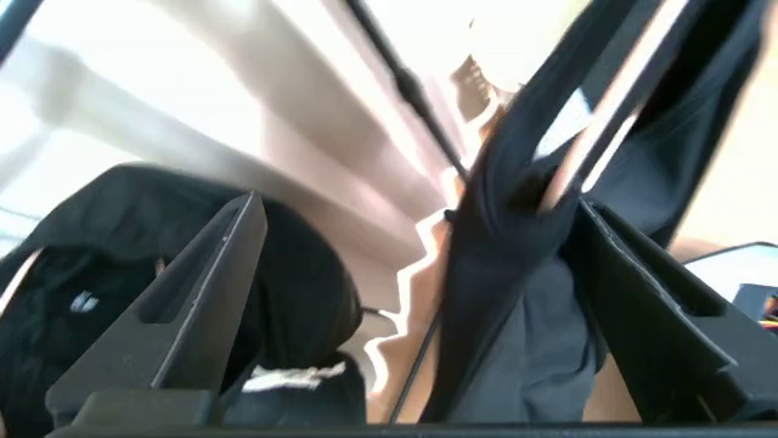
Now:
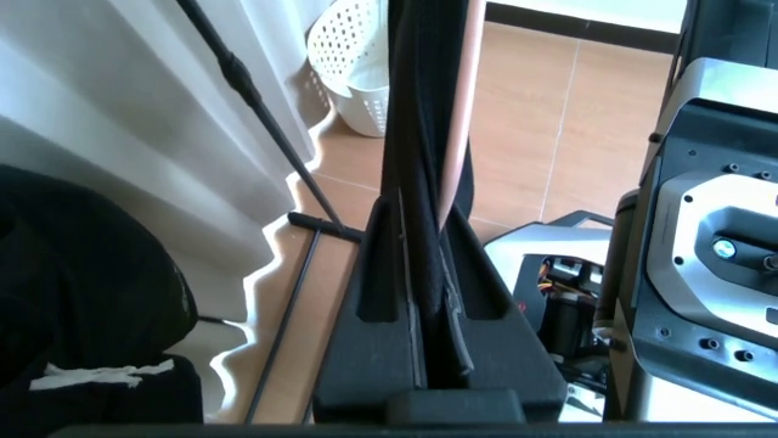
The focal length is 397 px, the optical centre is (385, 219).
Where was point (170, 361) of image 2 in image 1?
[343, 364]
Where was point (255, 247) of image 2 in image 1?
[410, 243]
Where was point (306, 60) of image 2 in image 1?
[469, 56]
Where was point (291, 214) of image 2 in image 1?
[446, 212]
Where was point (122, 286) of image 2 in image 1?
[306, 291]
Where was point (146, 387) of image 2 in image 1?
[323, 387]
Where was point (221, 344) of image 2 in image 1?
[375, 332]
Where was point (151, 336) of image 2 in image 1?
[327, 338]
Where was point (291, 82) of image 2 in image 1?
[452, 78]
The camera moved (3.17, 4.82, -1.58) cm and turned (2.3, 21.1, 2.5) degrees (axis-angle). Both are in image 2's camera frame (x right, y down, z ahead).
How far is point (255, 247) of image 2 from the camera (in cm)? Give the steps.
In image 1: (410, 243)
Lens distortion: small
Corrected for the turn = (410, 243) rotated by (-2.3, -21.1, -2.5) degrees = (261, 263)
Shift in y = 263 - 247 = 16 px
Pixels from centre = 263 - 219 = 44 px
Depth = (focal length * move down - pixels from centre * move ahead) / shift = (397 * 4.82 - 44 * (-1.58)) / 16 = (1913.54 - (-69.52)) / 16 = 1983.06 / 16 = 123.9 cm
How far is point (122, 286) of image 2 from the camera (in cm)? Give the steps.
In image 1: (306, 291)
Lens distortion: small
Corrected for the turn = (306, 291) rotated by (-2.3, -21.1, -2.5) degrees = (136, 328)
Shift in y = 328 - 286 = 42 px
Pixels from centre = 328 - 219 = 109 px
Depth = (focal length * move down - pixels from centre * move ahead) / shift = (397 * 4.82 - 109 * (-1.58)) / 42 = (1913.54 - (-172.22)) / 42 = 2085.76 / 42 = 49.7 cm
